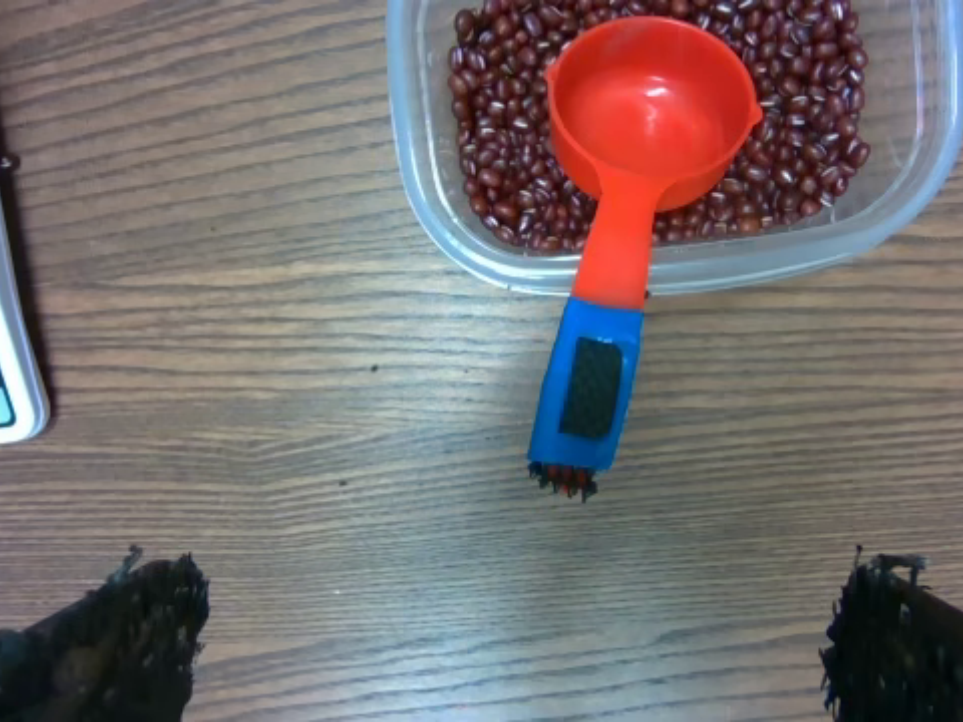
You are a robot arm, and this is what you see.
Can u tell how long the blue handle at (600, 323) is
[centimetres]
4.3 cm

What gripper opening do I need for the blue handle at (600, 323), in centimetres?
2.3 cm

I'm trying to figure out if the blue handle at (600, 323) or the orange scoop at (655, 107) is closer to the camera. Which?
the blue handle

